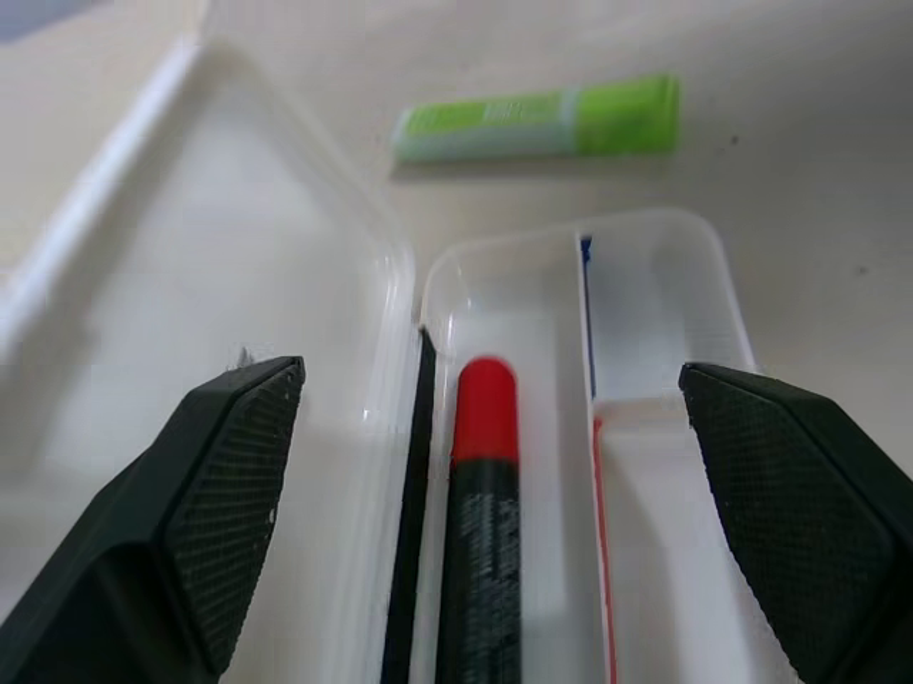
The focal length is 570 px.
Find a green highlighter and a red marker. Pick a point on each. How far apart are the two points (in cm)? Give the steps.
Green highlighter: pixel (625, 117), depth ≈ 21.0 cm
Red marker: pixel (480, 587), depth ≈ 13.0 cm
Difference across the image ≈ 15.3 cm
Depth difference = 21.0 - 13.0 = 8.0 cm
Straight-line distance = √(difference across the image² + depth difference²) = √(15.3² + 8.0²) = 17.3 cm
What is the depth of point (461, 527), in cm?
13.9
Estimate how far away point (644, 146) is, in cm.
20.7
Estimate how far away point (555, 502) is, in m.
0.141
